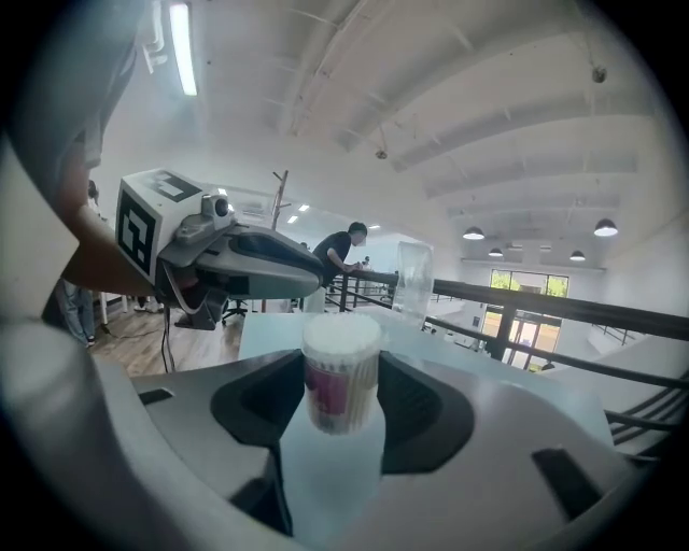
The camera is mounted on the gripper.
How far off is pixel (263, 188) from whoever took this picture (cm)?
~274 centimeters
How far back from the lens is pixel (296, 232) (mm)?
~5145 millimeters
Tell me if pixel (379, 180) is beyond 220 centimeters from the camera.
yep
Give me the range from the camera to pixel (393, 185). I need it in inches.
~151 inches
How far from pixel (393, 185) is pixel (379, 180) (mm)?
~450 millimeters
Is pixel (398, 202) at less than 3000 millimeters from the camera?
nope
